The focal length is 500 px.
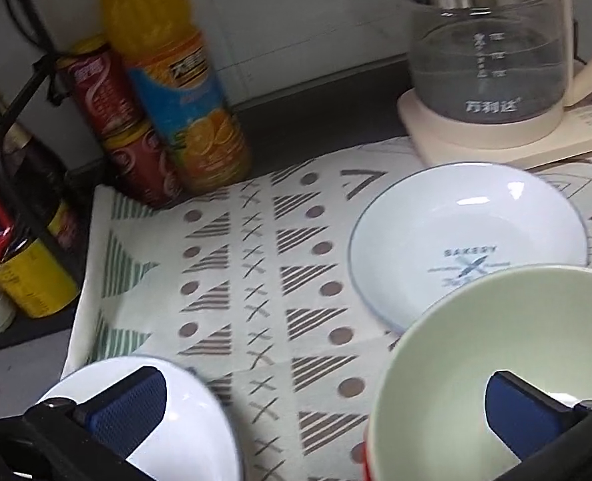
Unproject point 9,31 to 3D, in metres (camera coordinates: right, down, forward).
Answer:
(-0.299, -0.216, 0.419)

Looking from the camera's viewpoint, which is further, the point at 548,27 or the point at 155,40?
the point at 155,40

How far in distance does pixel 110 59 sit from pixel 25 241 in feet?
0.615

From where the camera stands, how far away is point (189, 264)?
43.9cm

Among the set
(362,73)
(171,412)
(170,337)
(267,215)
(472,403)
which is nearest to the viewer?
(472,403)

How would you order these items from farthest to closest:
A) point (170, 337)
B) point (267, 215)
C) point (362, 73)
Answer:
point (362, 73) > point (267, 215) > point (170, 337)

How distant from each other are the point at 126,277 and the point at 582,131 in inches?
17.17

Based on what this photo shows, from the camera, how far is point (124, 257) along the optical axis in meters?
0.451

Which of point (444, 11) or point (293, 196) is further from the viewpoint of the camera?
point (293, 196)

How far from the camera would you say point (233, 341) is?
363 millimetres

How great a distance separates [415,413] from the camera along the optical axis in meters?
0.210

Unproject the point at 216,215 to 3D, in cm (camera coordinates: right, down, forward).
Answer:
(-7.7, -2.5, 47.5)

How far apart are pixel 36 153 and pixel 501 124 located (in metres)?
0.425

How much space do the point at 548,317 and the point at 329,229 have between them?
227mm

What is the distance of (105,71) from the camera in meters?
0.431

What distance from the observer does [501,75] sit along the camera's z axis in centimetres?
33.9

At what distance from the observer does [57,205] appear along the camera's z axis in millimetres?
409

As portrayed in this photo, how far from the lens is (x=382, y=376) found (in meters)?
0.200

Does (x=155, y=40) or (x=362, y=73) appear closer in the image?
(x=155, y=40)

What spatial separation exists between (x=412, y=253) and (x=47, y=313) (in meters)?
0.325

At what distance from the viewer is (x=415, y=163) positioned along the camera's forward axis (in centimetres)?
44.1

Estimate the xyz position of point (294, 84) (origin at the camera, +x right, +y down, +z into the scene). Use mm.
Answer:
(-3, -173, 531)

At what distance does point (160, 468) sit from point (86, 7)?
42.6cm
